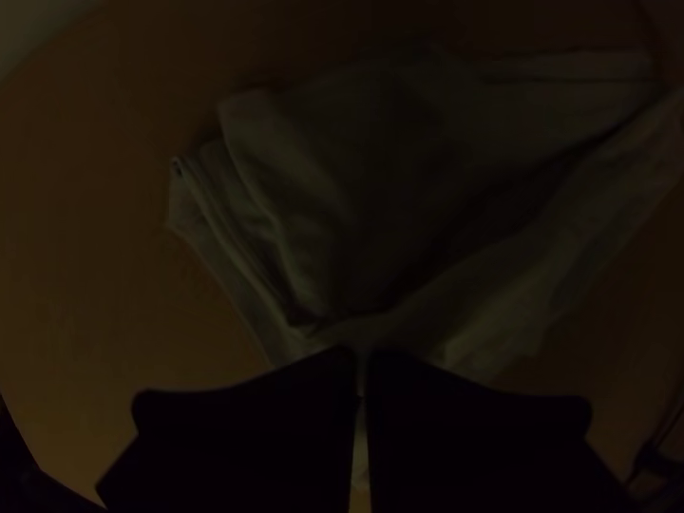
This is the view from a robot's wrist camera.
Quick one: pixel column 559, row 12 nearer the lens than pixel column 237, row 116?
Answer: no
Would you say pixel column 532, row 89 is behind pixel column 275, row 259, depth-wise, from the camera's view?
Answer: yes
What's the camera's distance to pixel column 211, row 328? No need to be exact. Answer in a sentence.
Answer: The distance between the camera and pixel column 211, row 328 comes out to 18 cm.
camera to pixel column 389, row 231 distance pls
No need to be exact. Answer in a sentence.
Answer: The distance between the lens and pixel column 389, row 231 is 16 cm.
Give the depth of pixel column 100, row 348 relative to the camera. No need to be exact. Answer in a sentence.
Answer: From the lens, pixel column 100, row 348 is about 17 cm away.
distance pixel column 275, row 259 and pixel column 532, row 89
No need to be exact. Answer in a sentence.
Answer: The real-world distance between pixel column 275, row 259 and pixel column 532, row 89 is approximately 20 cm.
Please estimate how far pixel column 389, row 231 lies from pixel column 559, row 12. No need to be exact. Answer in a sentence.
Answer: Measured point to point, pixel column 389, row 231 and pixel column 559, row 12 are 38 cm apart.
